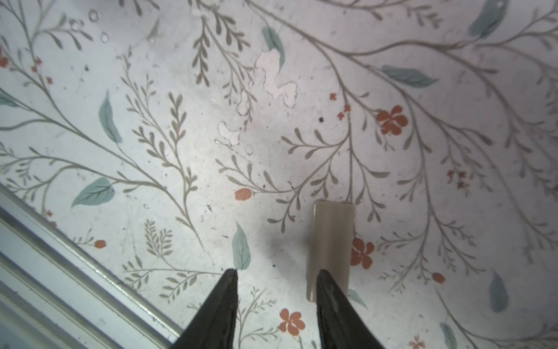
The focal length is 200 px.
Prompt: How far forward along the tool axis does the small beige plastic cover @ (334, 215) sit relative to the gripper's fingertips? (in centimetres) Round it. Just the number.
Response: 3

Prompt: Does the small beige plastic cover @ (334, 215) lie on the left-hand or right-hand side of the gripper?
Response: right

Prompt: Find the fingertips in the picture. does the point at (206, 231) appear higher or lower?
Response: higher

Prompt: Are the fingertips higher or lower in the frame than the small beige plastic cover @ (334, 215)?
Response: lower

